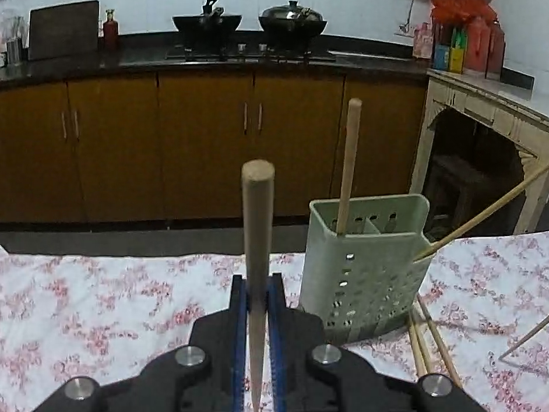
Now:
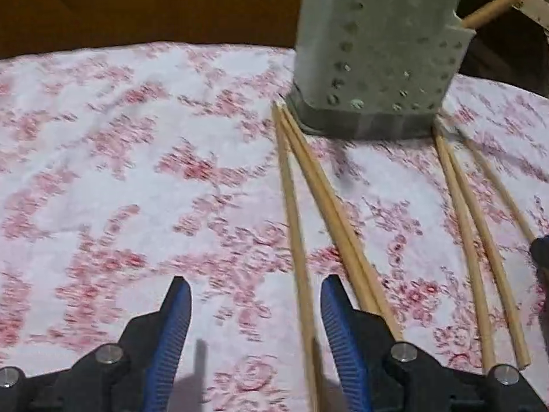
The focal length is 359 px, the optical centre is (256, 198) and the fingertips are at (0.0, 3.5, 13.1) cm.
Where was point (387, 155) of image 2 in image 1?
[371, 352]
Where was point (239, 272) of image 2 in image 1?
out of view
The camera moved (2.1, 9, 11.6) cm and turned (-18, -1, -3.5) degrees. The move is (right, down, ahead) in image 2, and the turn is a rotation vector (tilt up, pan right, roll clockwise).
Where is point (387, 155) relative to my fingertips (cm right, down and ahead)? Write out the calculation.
In image 1: (371, 352)
Lens distortion: too large to triangulate
Depth: about 26.2 cm
Right of the camera: about 10.1 cm
Down from the camera: about -3.3 cm
From the fingertips = (right, down, depth) - fingertips = (10.1, -3.3, 26.2) - (0.0, 3.5, 13.1) = (10.1, -6.8, 13.1) cm
Between the fingers? no
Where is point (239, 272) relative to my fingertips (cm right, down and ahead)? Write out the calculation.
In image 1: out of view, so can't triangulate
Depth: about 18.1 cm
Right of the camera = (x - centre x) * depth / focal length = (239 - 256) * 18.1 / 359 = -0.9 cm
Down from the camera = (y - centre y) * depth / focal length = (272 - 198) * 18.1 / 359 = 3.7 cm
From the fingertips = (right, down, depth) - fingertips = (-0.9, 3.7, 18.1) - (0.0, 3.5, 13.1) = (-0.9, 0.2, 5.0) cm
Between the fingers? no
